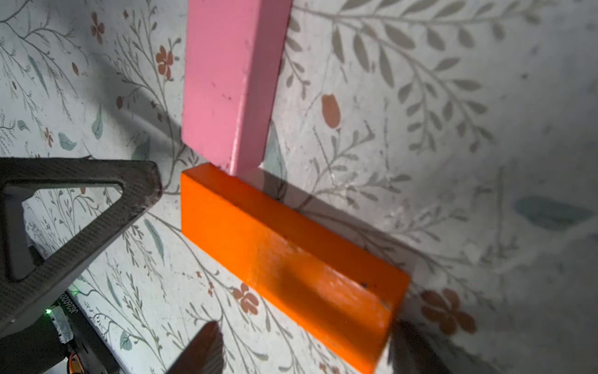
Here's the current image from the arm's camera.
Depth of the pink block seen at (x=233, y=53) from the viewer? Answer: 0.088 m
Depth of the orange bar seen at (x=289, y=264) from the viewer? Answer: 0.097 m
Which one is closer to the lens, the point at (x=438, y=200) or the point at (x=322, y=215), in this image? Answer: the point at (x=438, y=200)
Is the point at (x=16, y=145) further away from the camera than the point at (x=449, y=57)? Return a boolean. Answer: true
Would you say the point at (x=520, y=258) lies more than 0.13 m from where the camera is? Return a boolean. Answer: false
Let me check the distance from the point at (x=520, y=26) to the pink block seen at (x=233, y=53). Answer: 0.070 m
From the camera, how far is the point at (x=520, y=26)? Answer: 0.059 m
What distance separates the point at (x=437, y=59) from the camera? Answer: 0.070 m
